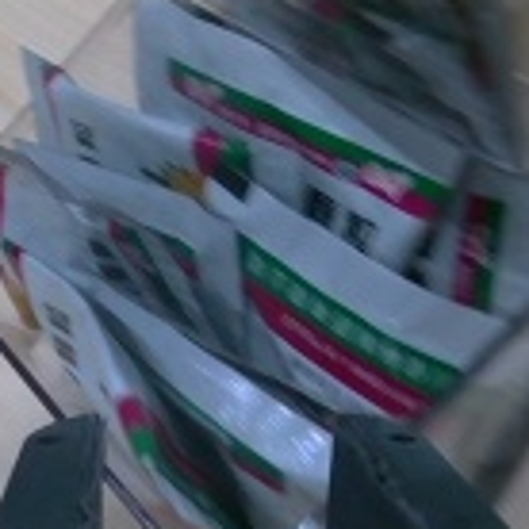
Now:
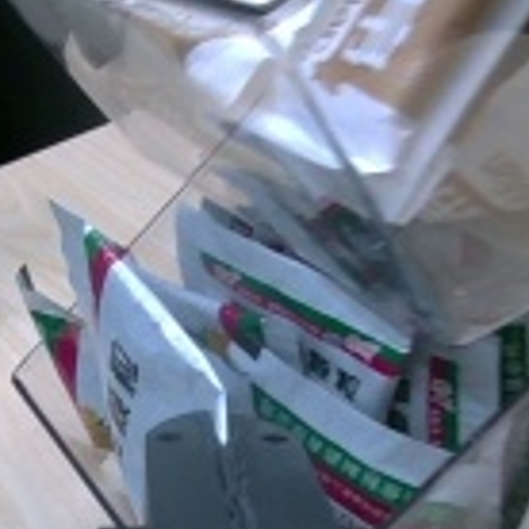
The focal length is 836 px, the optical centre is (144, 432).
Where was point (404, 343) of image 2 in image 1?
[445, 172]
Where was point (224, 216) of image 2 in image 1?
[195, 11]
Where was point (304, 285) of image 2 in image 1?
[309, 99]
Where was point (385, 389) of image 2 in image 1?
[414, 235]
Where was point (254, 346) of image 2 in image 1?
[240, 183]
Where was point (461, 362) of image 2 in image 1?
[510, 201]
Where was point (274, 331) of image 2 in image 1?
[265, 163]
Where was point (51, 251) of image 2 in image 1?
out of view
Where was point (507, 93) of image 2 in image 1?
out of view
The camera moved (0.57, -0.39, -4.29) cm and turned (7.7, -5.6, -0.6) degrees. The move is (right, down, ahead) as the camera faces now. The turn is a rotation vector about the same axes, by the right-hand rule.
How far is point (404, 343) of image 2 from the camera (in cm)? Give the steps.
Same point in image 1: (445, 172)
Lens distortion: small
Without the rotation = (445, 172) rotated by (-7.7, 5.6, 0.6) degrees = (532, 287)
Shift in x = 532 − 404 = 128 px
Pixels from centre = 532 − 144 = 388 px
Depth = (focal length × move right − pixels from centre × move ahead) / shift = (836 × 0.57 − 388 × (-4.29)) / 128 = (476.52 − (-1664.52)) / 128 = 2141.04 / 128 = 16.7 cm
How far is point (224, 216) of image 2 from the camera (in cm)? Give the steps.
Same point in image 1: (195, 11)
Lens distortion: small
Without the rotation = (195, 11) rotated by (-7.7, 5.6, 0.6) degrees = (276, 141)
Shift in y = 141 − 216 = -75 px
Pixels from centre = 141 − 432 = -291 px
Depth = (focal length × move down − pixels from centre × move ahead) / shift = (836 × (-0.39) − (-291) × (-4.29)) / (-75) = (-326.04 − 1248.39) / (-75) = -1574.43 / (-75) = 21.0 cm
